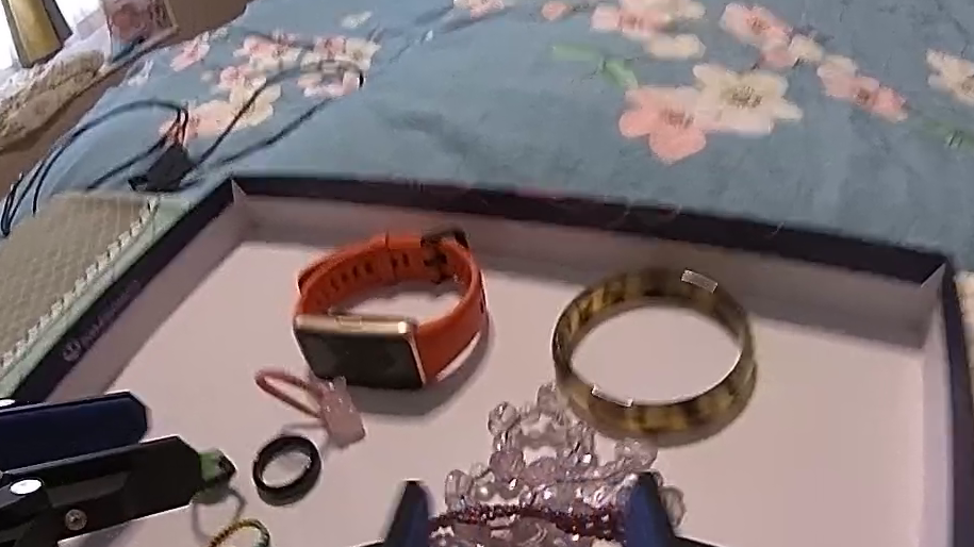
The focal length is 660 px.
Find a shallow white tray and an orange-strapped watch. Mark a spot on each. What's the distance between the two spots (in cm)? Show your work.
Shallow white tray: at (843, 482), depth ~ 16.0 cm
Orange-strapped watch: at (370, 352), depth ~ 19.7 cm
Gap in the image plane ~ 13.8 cm
Depth gap = 19.7 - 16.0 = 3.7 cm
Total distance = sqrt(gap in the image plane**2 + depth gap**2) = sqrt(13.8**2 + 3.7**2) = 14.3 cm
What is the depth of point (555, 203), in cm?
22.5
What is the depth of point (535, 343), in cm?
21.3
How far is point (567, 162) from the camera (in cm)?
41.9
